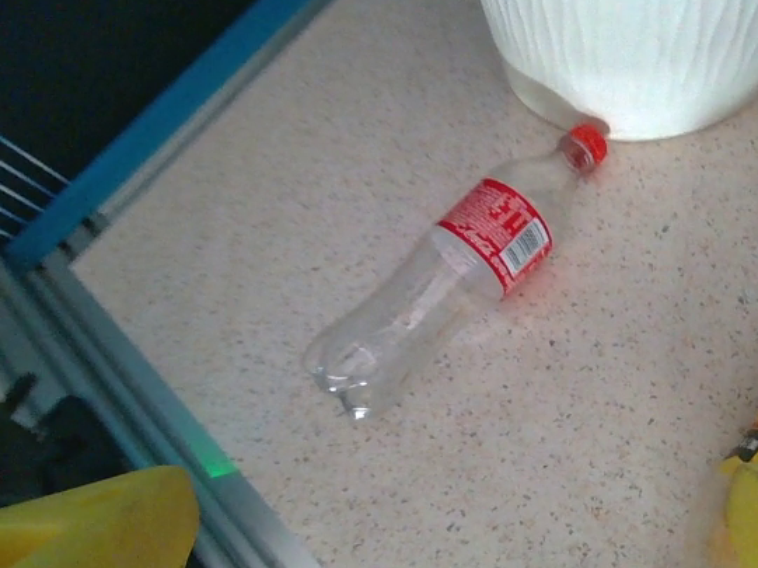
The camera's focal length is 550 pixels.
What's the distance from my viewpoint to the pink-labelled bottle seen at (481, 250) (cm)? 31.8 centimetres
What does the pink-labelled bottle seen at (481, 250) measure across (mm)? 60 millimetres
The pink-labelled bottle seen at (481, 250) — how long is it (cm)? 24.0 centimetres
